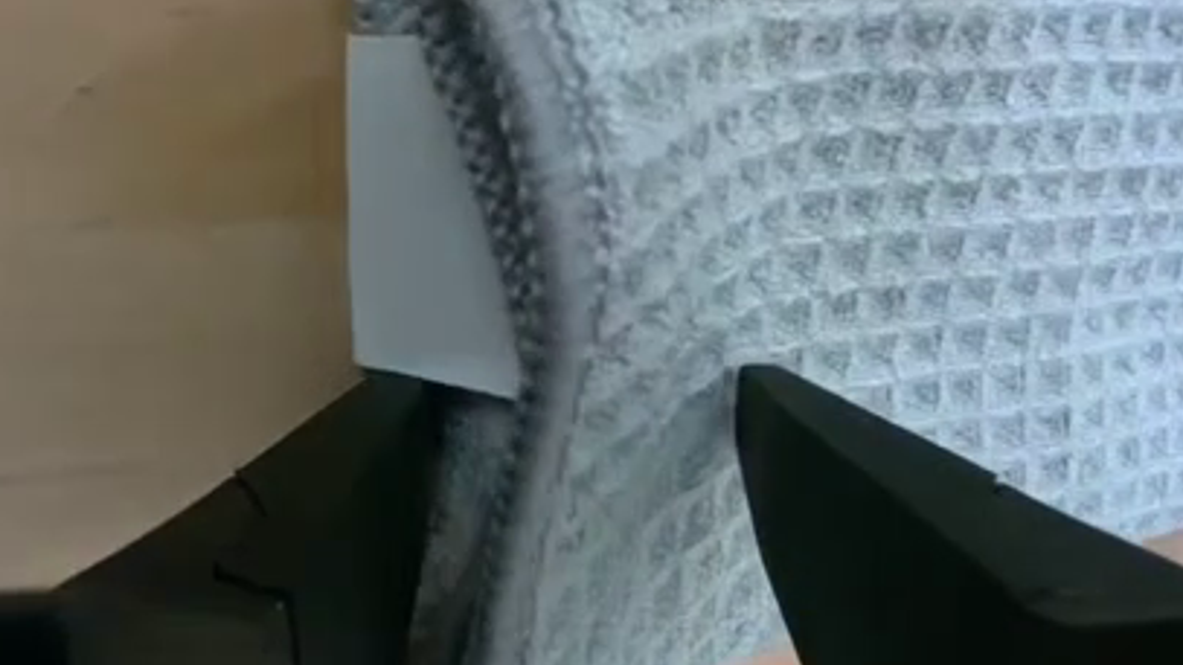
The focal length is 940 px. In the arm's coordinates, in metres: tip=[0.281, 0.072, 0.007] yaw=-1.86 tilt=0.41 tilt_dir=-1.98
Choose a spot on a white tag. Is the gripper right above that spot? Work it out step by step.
White tag: pixel (422, 248)
Where the gripper would land: (586, 399)
Offset right in the picture ~ -0.019 m
Offset up in the picture ~ 0.022 m
Picture right, in the arm's axes = (cos(yaw), sin(yaw)) = (cos(-1.86), sin(-1.86)) = (-0.285, -0.958)
Picture up, in the arm's axes = (-sin(yaw), cos(yaw)) = (0.958, -0.285)
Move = offset right * picture right + offset up * picture up = -0.019 * (-0.285, -0.958) + 0.022 * (0.958, -0.285) = (0.026, 0.012) m
Goal = tip + move = (0.281, 0.072) + (0.026, 0.012) = (0.307, 0.084) m
Distance to move = sqrt(0.026**2 + 0.012**2) = 0.029 m
Lined up (within 0.02 m)? 0.029 >= 0.02, so no
